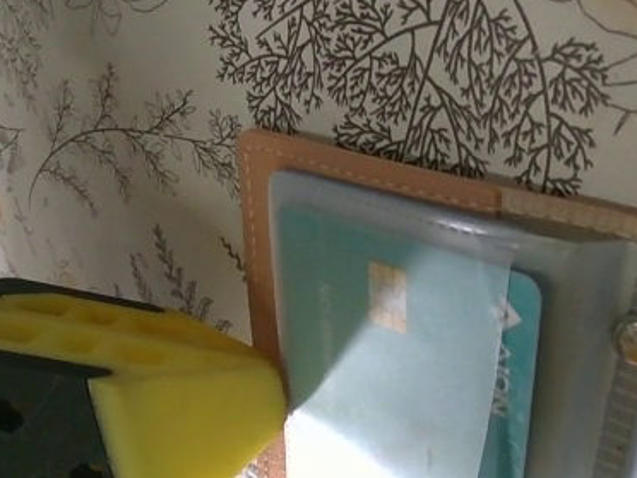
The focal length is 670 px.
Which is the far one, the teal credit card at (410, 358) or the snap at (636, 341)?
The teal credit card

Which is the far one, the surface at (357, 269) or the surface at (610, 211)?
The surface at (357, 269)

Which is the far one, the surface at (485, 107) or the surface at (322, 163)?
The surface at (322, 163)

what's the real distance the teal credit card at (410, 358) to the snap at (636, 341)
Approx. 0.037 metres

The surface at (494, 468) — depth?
Approx. 0.105 metres

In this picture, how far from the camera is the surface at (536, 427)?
Approx. 0.100 metres

